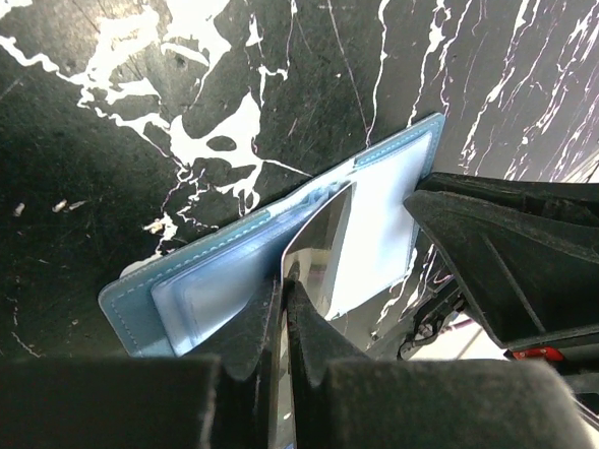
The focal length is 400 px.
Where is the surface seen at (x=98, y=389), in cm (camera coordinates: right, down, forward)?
(-1.6, 1.3, 3.1)

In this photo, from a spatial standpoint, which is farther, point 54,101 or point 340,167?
point 340,167

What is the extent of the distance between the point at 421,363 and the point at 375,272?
0.658ft

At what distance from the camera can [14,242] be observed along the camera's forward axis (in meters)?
0.09

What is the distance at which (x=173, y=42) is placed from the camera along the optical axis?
0.09m

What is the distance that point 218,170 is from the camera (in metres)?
0.11

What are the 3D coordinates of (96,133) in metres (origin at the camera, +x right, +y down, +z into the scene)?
(-0.044, -0.020, 0.085)

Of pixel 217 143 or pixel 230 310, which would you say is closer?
pixel 217 143

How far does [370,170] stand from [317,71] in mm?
58

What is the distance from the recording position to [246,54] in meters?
0.10

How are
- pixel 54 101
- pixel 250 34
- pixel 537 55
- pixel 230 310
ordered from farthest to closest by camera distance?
pixel 537 55 > pixel 230 310 > pixel 250 34 > pixel 54 101

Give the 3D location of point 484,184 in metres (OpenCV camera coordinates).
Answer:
(0.084, -0.018, 0.184)

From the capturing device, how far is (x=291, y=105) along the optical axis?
11.9 centimetres

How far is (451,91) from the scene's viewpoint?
0.586 feet

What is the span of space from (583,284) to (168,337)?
0.16 metres

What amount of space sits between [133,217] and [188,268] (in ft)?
0.09

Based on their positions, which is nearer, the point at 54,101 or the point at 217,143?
the point at 54,101

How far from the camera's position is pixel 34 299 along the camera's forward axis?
3.78 inches

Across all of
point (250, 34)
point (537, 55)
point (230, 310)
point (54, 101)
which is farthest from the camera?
point (537, 55)

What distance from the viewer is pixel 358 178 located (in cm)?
16.3

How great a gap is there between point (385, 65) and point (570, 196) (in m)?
0.10

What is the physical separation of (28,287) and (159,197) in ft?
0.12

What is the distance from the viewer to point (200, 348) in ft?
0.27
